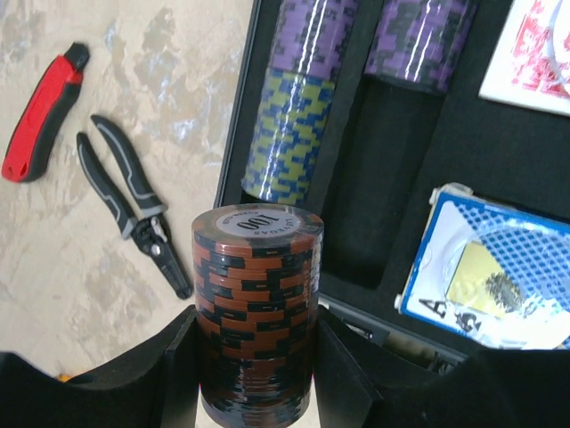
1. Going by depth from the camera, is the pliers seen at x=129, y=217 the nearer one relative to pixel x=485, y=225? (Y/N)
N.
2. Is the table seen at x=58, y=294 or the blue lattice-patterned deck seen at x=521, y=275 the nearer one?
The blue lattice-patterned deck.
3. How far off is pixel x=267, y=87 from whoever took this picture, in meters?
Approx. 0.199 meters.
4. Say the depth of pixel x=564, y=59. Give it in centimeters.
Approx. 15.6 centimeters.
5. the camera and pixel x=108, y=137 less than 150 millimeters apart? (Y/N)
N.
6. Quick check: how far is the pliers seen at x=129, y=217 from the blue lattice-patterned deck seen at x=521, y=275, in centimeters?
Approx. 28.9 centimeters.
